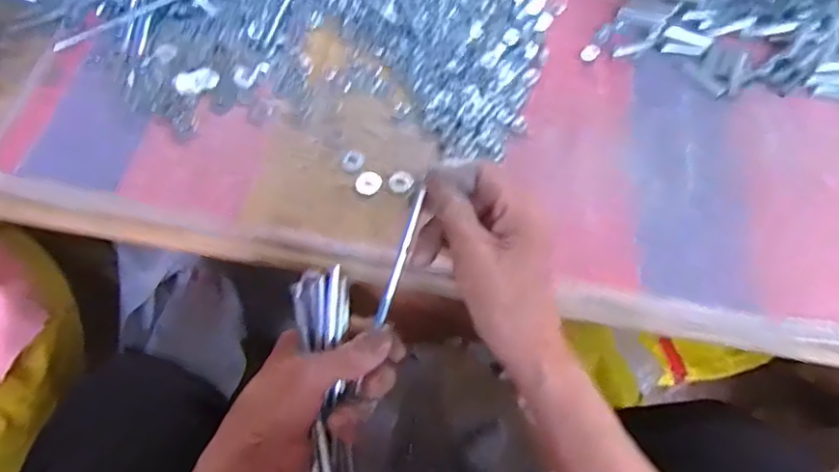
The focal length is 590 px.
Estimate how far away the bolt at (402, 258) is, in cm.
38.3
